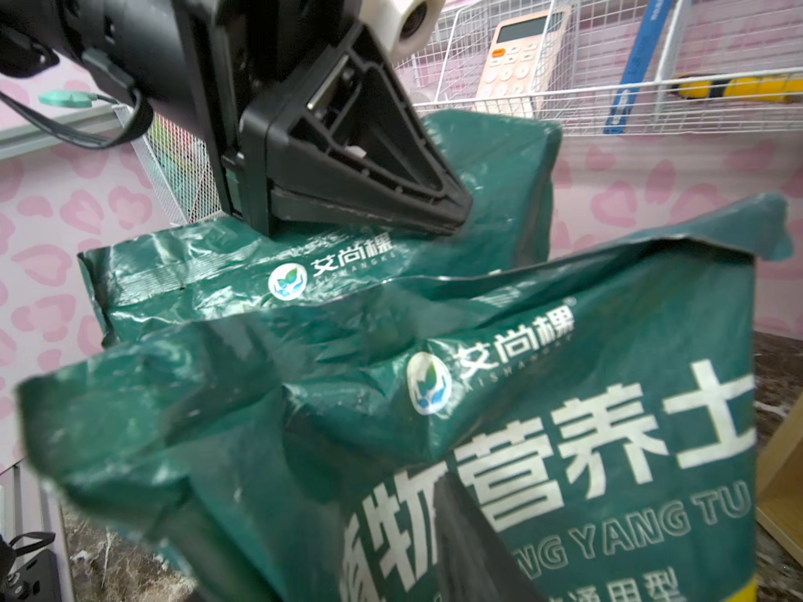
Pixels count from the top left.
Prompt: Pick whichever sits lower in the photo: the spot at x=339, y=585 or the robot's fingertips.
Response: the spot at x=339, y=585

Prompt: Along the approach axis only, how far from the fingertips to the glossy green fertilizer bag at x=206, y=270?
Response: 73 millimeters

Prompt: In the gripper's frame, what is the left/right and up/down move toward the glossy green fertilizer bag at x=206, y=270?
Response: left 67 millimeters / up 34 millimeters

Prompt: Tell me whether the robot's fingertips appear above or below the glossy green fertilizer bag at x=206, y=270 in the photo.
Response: below

